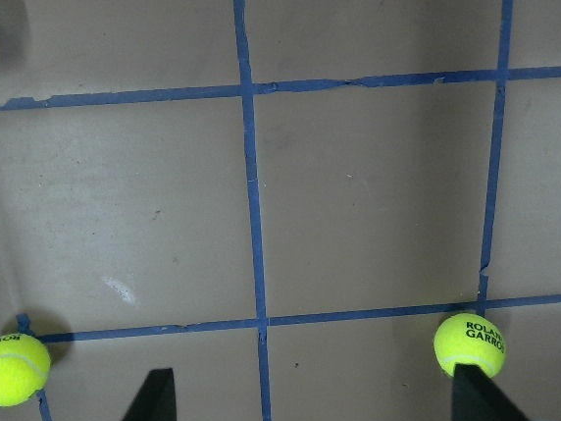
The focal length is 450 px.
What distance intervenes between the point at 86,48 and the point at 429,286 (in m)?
0.403

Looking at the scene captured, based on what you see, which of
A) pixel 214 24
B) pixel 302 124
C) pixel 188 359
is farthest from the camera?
pixel 188 359

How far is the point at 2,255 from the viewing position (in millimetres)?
442

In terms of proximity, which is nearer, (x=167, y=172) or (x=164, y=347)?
(x=167, y=172)

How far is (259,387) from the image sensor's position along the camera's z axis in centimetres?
50.4

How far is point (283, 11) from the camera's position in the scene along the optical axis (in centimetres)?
39.3

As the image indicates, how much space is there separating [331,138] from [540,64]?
0.677 ft

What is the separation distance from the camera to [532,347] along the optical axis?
0.511 meters

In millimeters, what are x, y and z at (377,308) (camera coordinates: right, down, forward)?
(103, 105, 484)

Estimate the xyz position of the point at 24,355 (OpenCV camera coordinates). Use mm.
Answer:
(-242, 137, 427)

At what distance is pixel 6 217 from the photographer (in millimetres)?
431

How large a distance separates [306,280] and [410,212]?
126 millimetres

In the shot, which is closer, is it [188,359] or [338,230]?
[338,230]

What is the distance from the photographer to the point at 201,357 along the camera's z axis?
48.8 centimetres

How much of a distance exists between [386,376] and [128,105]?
1.290 ft

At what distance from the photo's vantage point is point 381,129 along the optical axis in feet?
1.404

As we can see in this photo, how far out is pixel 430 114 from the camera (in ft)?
1.400

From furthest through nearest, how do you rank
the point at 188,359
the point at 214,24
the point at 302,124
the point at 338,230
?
the point at 188,359 > the point at 338,230 > the point at 302,124 > the point at 214,24

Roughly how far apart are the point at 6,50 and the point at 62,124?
2.95 inches

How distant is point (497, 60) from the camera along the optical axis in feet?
1.365

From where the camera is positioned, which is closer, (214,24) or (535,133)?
(214,24)

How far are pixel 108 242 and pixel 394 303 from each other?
0.301 metres

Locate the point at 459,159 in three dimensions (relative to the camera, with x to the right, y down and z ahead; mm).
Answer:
(174, -50, 441)
